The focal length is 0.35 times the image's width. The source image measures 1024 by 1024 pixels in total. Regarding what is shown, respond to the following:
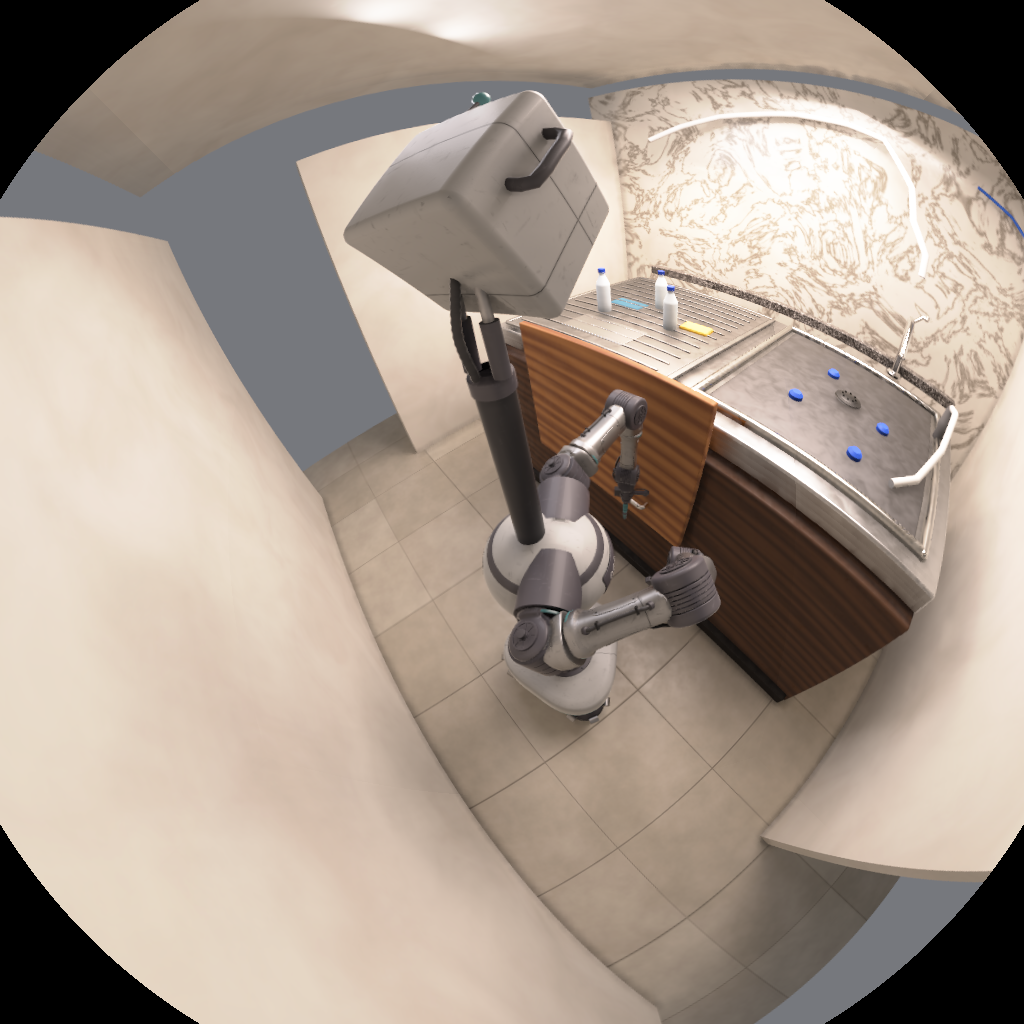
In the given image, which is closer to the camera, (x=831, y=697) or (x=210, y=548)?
(x=210, y=548)

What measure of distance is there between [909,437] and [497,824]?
2006 mm

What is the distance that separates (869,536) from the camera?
1.798 ft

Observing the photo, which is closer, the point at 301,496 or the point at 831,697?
the point at 831,697

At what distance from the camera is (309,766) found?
518 mm

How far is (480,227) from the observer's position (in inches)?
7.96

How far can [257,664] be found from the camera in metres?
0.596

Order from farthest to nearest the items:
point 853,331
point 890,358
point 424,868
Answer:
point 853,331, point 890,358, point 424,868

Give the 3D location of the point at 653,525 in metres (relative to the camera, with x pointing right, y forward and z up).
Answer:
(0.509, 1.233, -0.049)

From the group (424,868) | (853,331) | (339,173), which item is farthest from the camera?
(853,331)

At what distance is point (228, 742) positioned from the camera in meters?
0.367

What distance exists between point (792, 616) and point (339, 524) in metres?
2.349

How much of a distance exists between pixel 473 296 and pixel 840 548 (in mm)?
967

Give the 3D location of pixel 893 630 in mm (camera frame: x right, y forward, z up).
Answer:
(939, 495, -292)

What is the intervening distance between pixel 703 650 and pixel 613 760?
1.861ft

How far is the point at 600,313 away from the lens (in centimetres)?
140.2

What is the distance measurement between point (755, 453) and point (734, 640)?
2.647 ft

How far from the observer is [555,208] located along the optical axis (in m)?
0.238

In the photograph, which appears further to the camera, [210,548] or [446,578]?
[446,578]

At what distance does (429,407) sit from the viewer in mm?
2250

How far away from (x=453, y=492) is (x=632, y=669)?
1.370 m

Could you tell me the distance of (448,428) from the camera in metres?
2.435

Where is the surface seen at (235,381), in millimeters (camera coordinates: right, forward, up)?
(-1483, 1454, 700)
